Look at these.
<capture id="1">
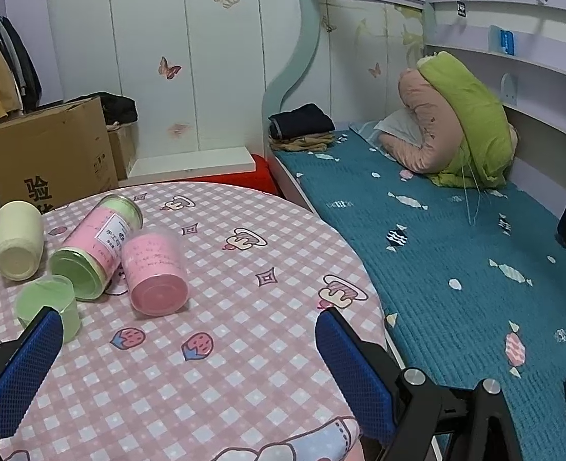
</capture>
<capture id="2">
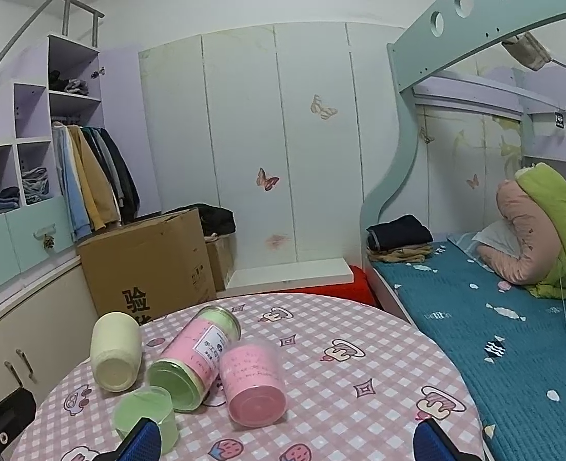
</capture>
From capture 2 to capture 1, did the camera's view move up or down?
down

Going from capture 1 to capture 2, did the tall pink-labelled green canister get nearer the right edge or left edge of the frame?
right edge

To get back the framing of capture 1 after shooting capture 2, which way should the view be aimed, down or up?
down

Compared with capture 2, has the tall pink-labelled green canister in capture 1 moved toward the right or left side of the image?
left

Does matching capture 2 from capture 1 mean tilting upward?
yes

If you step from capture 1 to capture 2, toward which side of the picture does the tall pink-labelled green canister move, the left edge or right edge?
right edge

